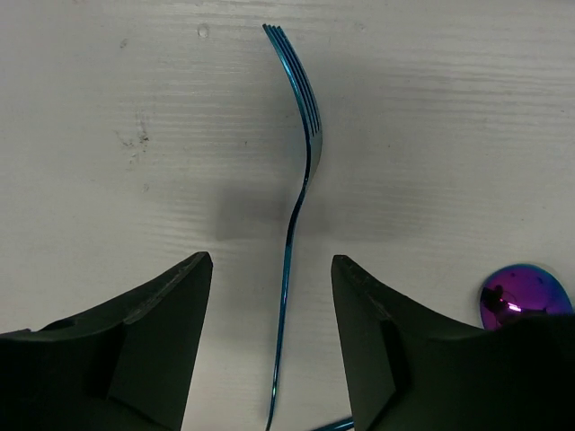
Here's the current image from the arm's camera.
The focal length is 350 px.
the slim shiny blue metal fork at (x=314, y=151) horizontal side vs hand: Right
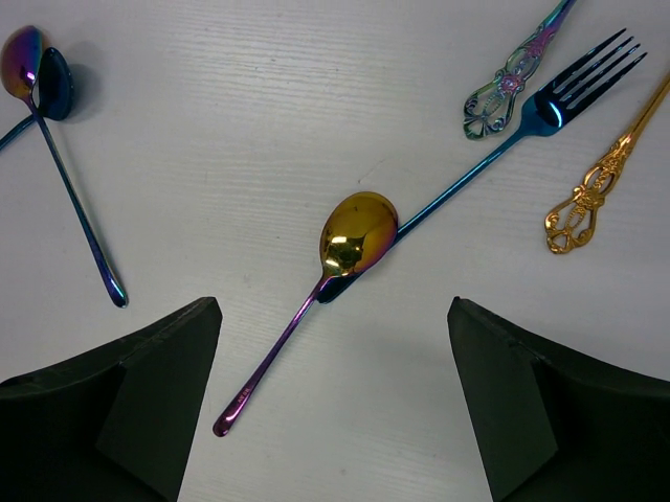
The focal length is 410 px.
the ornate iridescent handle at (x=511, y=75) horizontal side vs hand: Right
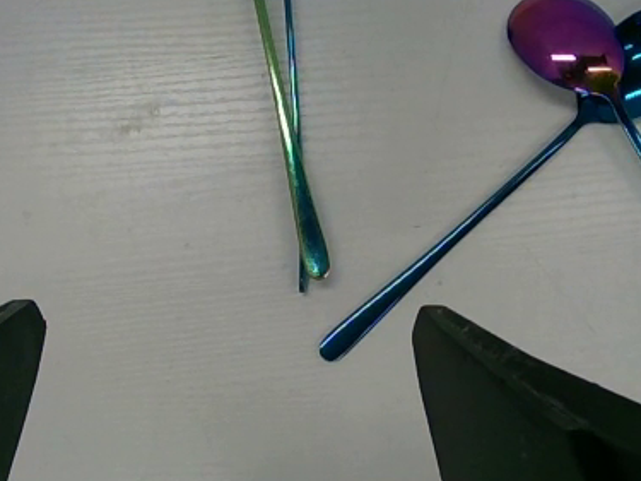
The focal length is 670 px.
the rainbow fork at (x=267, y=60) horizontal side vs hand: Right
